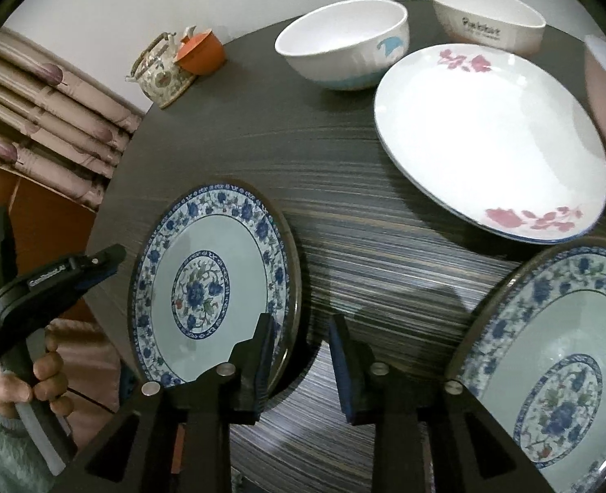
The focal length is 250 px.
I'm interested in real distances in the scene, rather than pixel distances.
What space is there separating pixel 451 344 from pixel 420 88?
165mm

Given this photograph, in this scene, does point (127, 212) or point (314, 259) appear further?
point (127, 212)

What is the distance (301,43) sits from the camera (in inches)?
6.81

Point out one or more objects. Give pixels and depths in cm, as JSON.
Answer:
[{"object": "desk", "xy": [362, 208], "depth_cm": 15.1}, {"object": "cup", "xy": [200, 53], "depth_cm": 28.6}, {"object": "bowls", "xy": [341, 41], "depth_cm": 17.9}, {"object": "teapot", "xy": [163, 77], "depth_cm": 32.2}]

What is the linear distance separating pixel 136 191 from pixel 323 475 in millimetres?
403

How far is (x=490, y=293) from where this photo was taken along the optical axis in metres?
0.104

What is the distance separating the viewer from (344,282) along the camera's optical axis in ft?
0.469

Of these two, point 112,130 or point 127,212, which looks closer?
point 127,212

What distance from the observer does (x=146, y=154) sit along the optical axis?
343mm

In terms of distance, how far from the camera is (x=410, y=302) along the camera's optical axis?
4.86 inches

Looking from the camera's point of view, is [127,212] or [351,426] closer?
[351,426]

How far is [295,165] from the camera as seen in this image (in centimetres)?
18.5

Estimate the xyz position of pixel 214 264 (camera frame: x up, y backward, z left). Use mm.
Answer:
(-13, -184, 67)

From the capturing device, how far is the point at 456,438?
42mm

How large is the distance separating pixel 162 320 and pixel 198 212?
0.102 metres

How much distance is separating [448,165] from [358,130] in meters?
0.072

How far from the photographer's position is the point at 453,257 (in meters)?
0.119

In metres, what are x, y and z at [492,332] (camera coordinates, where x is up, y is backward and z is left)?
(-0.037, -0.086, -0.086)
